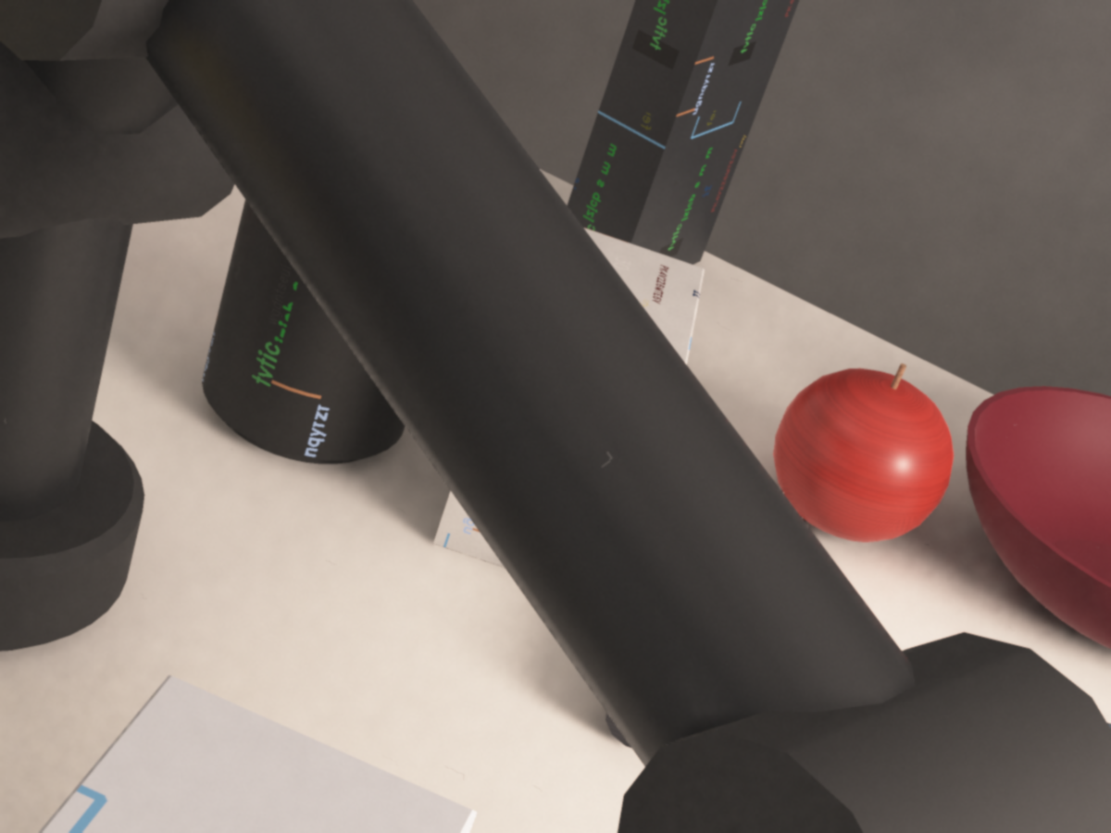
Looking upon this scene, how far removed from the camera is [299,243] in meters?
0.434

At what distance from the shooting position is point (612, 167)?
0.855m

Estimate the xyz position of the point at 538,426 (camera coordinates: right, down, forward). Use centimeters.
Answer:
(-0.4, 0.2, 40.5)

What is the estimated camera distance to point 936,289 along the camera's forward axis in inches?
43.33

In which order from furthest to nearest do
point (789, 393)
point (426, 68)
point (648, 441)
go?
point (789, 393)
point (426, 68)
point (648, 441)

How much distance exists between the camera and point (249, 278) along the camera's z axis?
676mm

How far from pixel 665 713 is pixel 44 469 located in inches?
9.66

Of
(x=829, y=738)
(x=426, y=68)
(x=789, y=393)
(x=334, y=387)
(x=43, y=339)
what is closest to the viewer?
(x=829, y=738)

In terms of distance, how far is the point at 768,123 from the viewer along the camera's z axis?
1109 millimetres

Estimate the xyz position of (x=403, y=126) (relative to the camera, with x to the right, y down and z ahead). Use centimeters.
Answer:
(-3.3, -6.2, 42.3)

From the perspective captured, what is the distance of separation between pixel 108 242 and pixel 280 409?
15.9 cm

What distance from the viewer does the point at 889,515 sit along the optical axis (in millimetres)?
740

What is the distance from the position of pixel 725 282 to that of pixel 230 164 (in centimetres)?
51.7

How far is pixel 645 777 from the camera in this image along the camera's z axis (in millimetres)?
396

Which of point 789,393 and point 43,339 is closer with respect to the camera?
point 43,339

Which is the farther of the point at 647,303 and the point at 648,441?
the point at 647,303

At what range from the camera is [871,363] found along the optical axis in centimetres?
91.0

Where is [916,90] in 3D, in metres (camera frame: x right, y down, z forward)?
(0.195, -0.177, 1.065)

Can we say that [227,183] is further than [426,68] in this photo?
Yes

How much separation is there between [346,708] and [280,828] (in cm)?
27.8

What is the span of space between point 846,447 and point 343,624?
210mm

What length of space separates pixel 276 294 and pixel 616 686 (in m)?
0.301

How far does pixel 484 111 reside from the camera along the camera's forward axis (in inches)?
17.18
